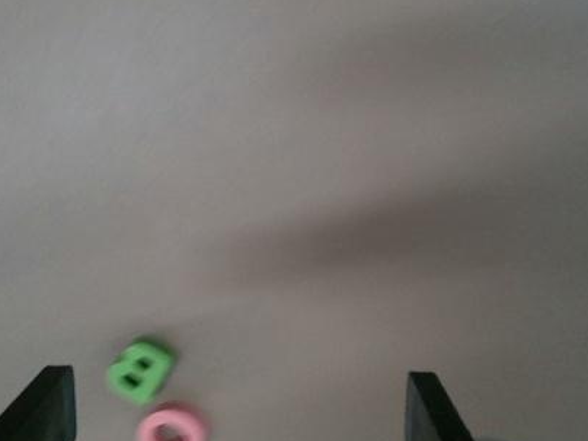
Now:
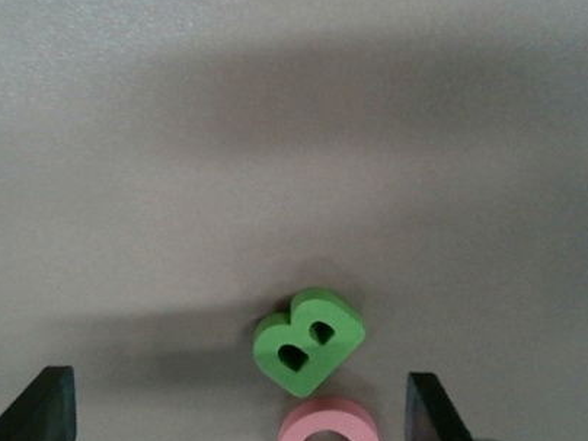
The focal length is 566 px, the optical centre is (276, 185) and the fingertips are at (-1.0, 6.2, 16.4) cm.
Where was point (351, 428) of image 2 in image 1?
[178, 422]
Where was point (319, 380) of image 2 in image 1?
[150, 393]
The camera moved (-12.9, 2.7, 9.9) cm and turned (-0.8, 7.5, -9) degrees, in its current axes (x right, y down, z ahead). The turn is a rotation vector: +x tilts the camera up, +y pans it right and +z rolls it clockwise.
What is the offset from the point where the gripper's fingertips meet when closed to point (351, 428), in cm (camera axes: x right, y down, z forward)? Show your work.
Match in image 1: (178, 422)
Lens distortion: small
With the camera's turn undone = (178, 422) rotated by (0.8, -7.5, 9) degrees = (64, 397)
Shift in x = 64 - 351 = -287 px
Pixels from centre = 64 - 276 = -212 px
Depth = (focal length * move right - pixels from centre * move ahead) / shift = (566 * (-12.9) - (-212) * 9.9) / (-287) = (-7301.4 - (-2098.8)) / (-287) = -5202.6 / (-287) = 18.1 cm
Right of the camera = (x - centre x) * depth / focal length = (351 - 276) * 18.1 / 566 = 2.4 cm
Down from the camera = (y - centre y) * depth / focal length = (428 - 185) * 18.1 / 566 = 7.8 cm
Offset = (right, down, depth) - fingertips = (2.4, 7.8, 18.1) - (-1.0, 6.2, 16.4) = (3.4, 1.6, 1.7) cm
Is that point where the fingertips would close? no
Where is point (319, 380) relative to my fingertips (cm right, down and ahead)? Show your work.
Match in image 1: (150, 393)
Lens distortion: small
With the camera's turn undone = (150, 393) rotated by (0.8, -7.5, 9) degrees = (38, 364)
Shift in x = 38 - 319 = -281 px
Pixels from centre = 38 - 276 = -238 px
Depth = (focal length * move right - pixels from centre * move ahead) / shift = (566 * (-12.9) - (-238) * 9.9) / (-281) = (-7301.4 - (-2356.2)) / (-281) = -4945.2 / (-281) = 17.6 cm
Right of the camera = (x - centre x) * depth / focal length = (319 - 276) * 17.6 / 566 = 1.3 cm
Down from the camera = (y - centre y) * depth / focal length = (380 - 185) * 17.6 / 566 = 6.1 cm
Offset = (right, down, depth) - fingertips = (1.3, 6.1, 17.6) - (-1.0, 6.2, 16.4) = (2.3, -0.1, 1.2) cm
Is that point where the fingertips would close? maybe
